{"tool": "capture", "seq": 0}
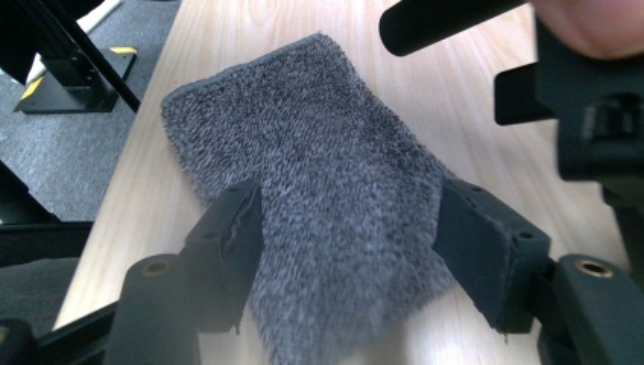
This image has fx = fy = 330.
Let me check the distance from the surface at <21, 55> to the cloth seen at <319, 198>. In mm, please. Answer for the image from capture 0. 1366 mm.
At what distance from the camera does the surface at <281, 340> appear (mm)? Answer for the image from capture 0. 130 mm.
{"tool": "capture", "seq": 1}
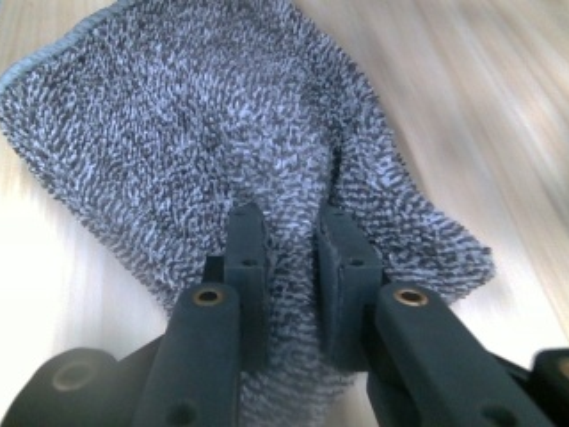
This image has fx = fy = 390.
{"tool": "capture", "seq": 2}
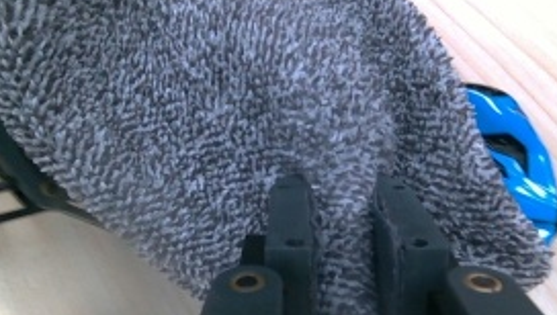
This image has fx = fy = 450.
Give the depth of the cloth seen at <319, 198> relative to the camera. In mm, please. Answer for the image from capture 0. 161 mm.
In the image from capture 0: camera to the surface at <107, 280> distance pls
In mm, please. 146 mm.
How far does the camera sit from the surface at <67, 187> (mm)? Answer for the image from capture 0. 1013 mm.
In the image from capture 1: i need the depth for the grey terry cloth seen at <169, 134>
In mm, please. 113 mm.
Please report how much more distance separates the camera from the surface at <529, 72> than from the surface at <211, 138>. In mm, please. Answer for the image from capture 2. 72 mm.
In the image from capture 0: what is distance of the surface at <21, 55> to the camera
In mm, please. 1048 mm.
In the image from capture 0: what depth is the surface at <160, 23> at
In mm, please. 1473 mm.
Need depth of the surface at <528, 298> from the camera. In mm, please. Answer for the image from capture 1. 114 mm.
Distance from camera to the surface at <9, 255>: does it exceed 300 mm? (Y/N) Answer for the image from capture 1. N.
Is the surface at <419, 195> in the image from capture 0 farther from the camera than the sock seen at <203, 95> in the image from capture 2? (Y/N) Y.
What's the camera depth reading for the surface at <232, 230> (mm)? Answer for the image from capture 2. 96 mm.
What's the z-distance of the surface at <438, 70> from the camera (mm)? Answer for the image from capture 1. 150 mm.
